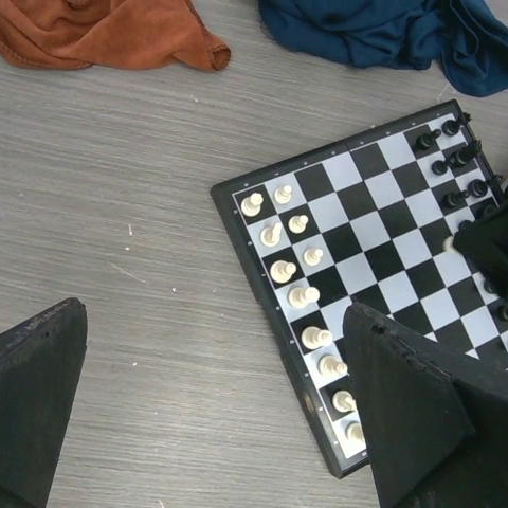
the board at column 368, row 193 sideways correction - Right by 0.146 metres
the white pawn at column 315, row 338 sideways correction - Right by 0.086 metres
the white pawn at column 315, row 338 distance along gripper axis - 0.121 metres
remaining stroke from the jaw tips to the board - 0.250 metres
